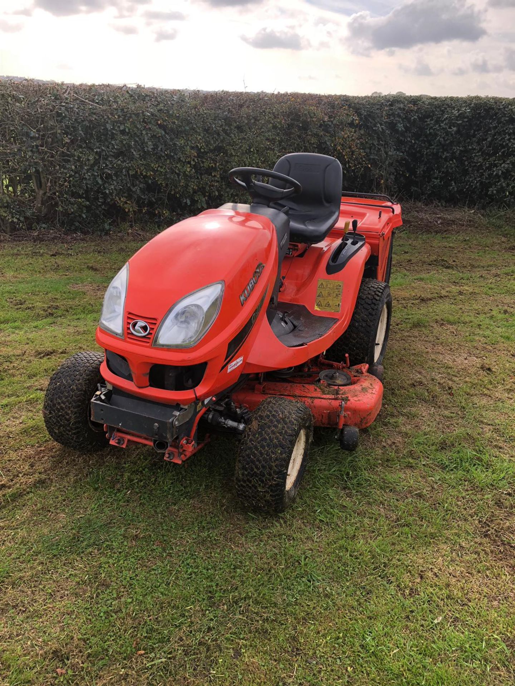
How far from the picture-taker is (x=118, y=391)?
246cm

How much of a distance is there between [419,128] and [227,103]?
3717mm

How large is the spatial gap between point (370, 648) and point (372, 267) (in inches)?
117

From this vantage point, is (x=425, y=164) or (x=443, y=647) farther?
(x=425, y=164)

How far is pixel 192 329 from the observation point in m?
2.28

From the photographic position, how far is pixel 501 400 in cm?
368

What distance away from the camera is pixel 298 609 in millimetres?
2076

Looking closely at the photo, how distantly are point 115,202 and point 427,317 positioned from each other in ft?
15.9

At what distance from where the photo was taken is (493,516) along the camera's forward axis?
8.61 ft

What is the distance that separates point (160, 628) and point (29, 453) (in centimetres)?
139

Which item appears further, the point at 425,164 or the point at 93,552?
the point at 425,164

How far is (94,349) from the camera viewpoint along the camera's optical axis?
4.18 m

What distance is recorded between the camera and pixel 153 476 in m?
2.78

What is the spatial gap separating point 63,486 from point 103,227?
5.72 m

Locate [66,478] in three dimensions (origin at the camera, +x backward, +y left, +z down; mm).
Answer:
(-2746, 979, 693)

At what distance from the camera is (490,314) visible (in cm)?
531

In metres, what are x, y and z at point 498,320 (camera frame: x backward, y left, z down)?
(-5.15, -2.32, -0.22)

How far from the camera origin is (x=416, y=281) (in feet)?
20.9

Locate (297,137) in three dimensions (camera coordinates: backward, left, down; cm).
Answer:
(-874, -64, -336)

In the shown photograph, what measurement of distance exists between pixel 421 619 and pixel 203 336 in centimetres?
141

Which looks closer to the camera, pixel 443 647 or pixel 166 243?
pixel 443 647

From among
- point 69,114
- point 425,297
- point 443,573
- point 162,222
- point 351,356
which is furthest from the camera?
point 162,222

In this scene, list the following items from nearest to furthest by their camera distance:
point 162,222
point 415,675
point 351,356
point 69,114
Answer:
point 415,675, point 351,356, point 69,114, point 162,222
